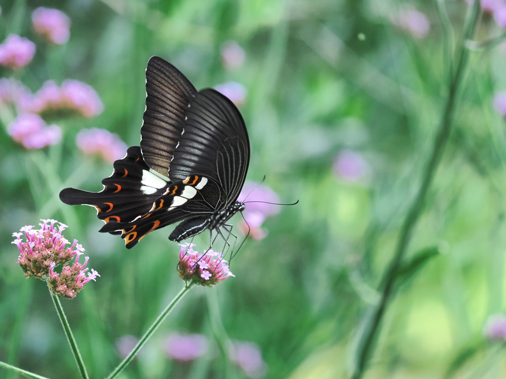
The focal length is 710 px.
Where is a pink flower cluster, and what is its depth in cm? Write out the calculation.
Location: (51, 255)
Edges: (22, 227), (82, 288)
Size in pixels = sqrt((82 - 22)**2 + (288 - 227)**2) = 86 px
Real size ~ 3.2 cm
Depth = focal length * real size / size in pixels = 710 * 3.2 / 86 = 26.4 cm
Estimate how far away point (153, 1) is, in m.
0.457
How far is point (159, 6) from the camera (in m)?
0.457
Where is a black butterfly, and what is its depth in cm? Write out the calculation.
Location: (175, 164)
Edges: (125, 241), (219, 93)
Size in pixels = sqrt((219 - 125)**2 + (241 - 93)**2) = 175 px
Real size ~ 8.0 cm
Depth = focal length * real size / size in pixels = 710 * 8.0 / 175 = 32.5 cm
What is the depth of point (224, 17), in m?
0.475
